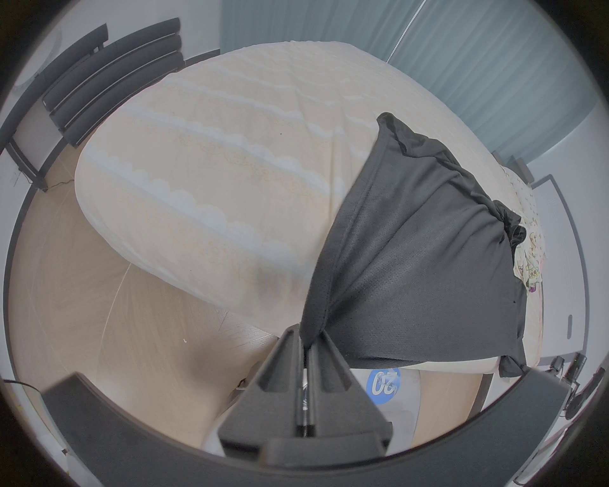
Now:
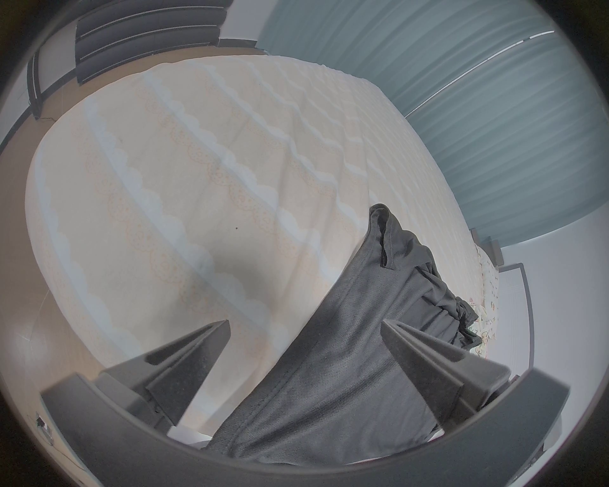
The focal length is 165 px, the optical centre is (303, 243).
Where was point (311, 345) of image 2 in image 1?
[366, 196]
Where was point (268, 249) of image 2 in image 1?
[308, 142]
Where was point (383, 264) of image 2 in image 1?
[405, 153]
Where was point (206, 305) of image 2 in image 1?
[274, 175]
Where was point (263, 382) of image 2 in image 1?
[337, 222]
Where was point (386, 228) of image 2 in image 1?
[395, 128]
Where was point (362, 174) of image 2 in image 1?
[360, 100]
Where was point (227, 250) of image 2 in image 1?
[279, 144]
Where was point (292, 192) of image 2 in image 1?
[311, 113]
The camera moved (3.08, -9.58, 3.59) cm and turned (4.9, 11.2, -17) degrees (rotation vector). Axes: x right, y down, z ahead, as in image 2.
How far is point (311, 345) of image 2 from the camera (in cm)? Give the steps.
Match in image 1: (366, 196)
Lens distortion: too large to triangulate
Depth by eye ≈ 11.7 cm
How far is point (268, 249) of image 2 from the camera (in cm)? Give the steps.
Match in image 1: (308, 142)
Lens distortion: too large to triangulate
Depth by eye ≈ 12.9 cm
